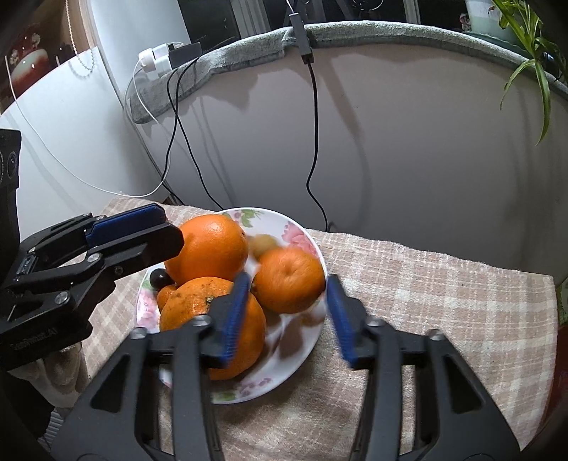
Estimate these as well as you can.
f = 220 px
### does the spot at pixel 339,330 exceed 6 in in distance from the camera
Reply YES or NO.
NO

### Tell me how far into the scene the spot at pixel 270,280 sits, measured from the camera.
11.0 cm

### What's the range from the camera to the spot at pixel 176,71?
27.4 cm

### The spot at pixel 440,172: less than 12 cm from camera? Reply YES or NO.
NO

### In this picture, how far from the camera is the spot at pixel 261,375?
11.6 cm

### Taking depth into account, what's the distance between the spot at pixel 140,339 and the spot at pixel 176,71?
39.8 cm

